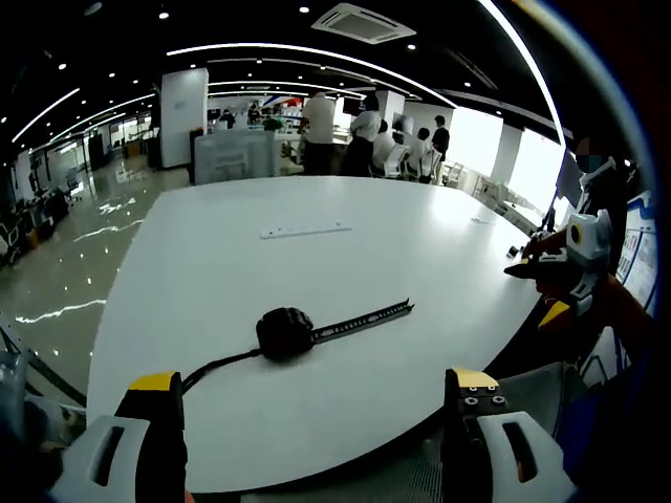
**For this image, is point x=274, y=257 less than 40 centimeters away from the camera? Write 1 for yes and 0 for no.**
0

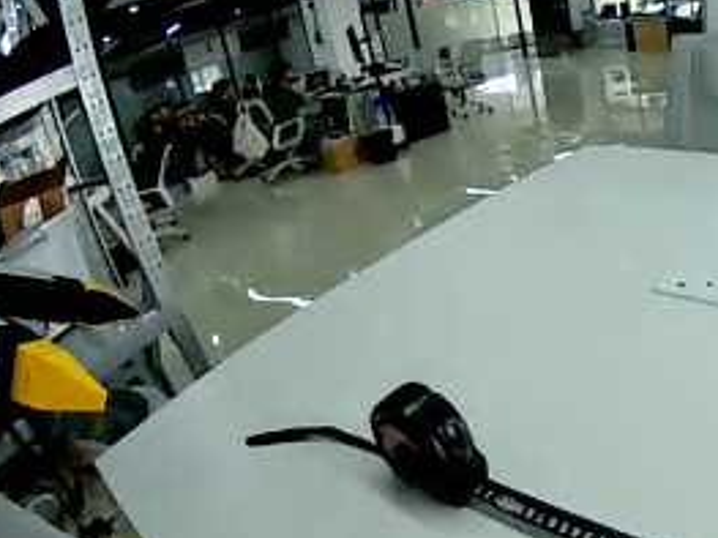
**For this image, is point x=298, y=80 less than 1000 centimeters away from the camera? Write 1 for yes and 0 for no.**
1

